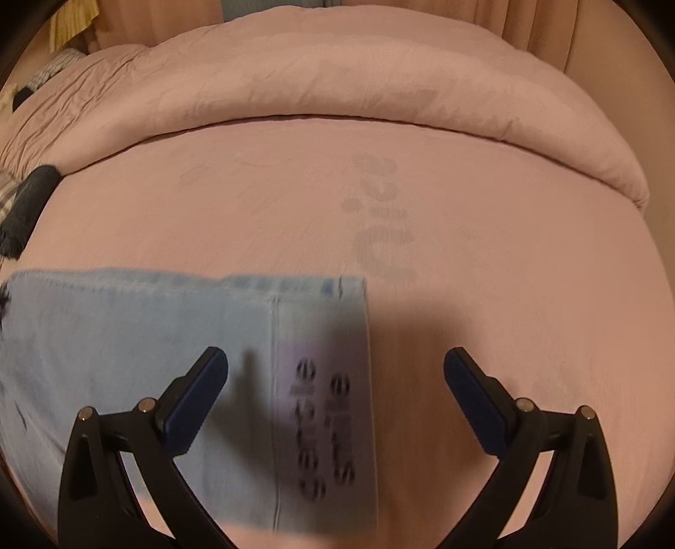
Where in the image can you see the rolled pink duvet? If something is missing from the image, reply "can't see it". -> (359, 85)
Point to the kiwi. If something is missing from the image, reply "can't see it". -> can't see it
How far does point (271, 457) sit from the leg cuff near (325, 401)? Report lengths in centimetres. If something is missing from the image, reply "can't see it". -> 4.6
farther from camera: point (135, 137) or point (518, 262)? -> point (135, 137)
Say the depth of point (439, 403). Report lengths in centimetres. -> 12.7
